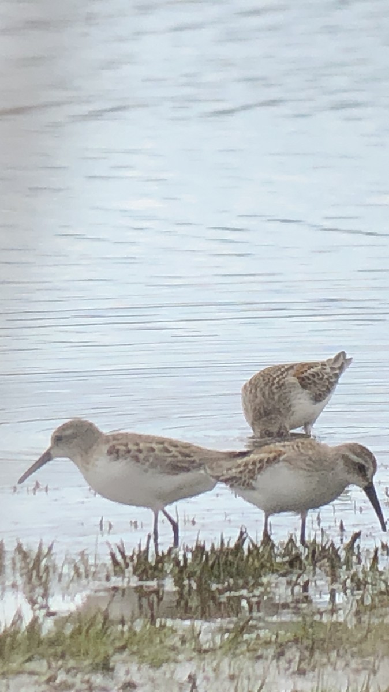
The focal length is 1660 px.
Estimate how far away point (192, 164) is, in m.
1.280
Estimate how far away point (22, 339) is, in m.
1.201
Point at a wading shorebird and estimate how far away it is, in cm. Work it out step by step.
Pixel: (134, 466)
Opposite edges: (49, 447), (213, 484)
Span in pixels = sqrt((213 - 49)^2 + (484 - 447)^2) = 168 px
Real span ≈ 12.5 cm
Distance = focal length * real span / span in pixels = 1660 * 12.5 / 168 = 123.5 cm
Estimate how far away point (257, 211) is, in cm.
128.7
